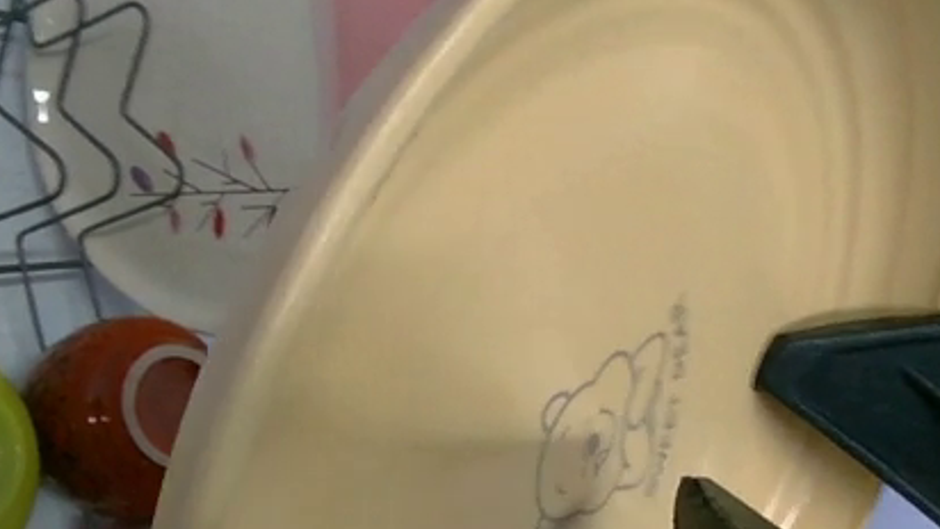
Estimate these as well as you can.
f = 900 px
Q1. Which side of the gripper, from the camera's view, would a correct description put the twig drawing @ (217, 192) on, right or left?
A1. left

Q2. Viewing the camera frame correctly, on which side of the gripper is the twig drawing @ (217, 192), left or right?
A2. left

